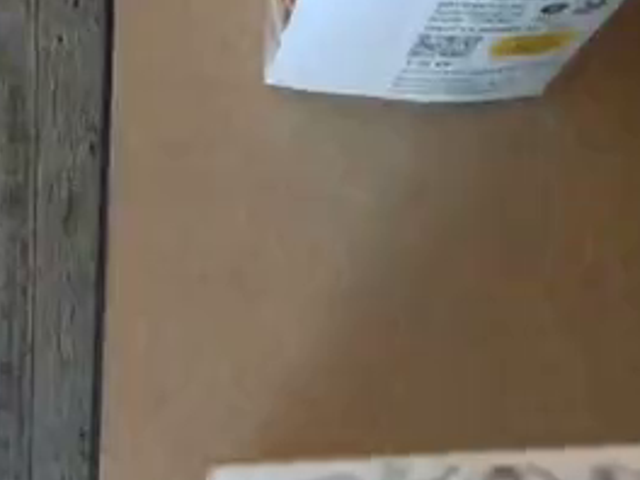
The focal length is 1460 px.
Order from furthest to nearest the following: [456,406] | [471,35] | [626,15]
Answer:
[626,15]
[456,406]
[471,35]

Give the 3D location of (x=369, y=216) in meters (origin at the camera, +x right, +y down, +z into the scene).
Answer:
(0.010, -0.005, 0.303)

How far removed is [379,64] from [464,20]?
0.027 metres

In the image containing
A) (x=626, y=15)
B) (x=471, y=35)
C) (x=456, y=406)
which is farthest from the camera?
(x=626, y=15)

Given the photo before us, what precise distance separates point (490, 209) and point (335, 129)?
0.036 m

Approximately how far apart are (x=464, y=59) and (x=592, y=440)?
81 mm

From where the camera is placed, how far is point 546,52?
0.930 feet

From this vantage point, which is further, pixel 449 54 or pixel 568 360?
pixel 568 360

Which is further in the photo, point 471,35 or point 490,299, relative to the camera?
point 490,299

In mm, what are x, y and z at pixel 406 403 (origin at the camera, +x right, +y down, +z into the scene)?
(18, 33, 295)

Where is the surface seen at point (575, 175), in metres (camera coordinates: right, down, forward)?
(0.052, -0.013, 0.310)

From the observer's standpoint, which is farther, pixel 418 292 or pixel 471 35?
pixel 418 292

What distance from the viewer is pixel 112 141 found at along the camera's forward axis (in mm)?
303

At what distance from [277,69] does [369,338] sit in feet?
0.187

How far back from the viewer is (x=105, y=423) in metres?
0.289

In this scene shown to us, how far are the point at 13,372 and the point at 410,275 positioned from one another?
0.114 metres

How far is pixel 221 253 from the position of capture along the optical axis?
298mm

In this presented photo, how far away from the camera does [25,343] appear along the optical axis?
36.0 centimetres

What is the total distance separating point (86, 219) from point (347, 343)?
10.1 cm

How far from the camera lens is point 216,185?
0.301 meters

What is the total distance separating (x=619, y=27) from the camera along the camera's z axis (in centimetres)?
31.9

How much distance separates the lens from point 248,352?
11.57 inches

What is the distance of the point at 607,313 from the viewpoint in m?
0.305
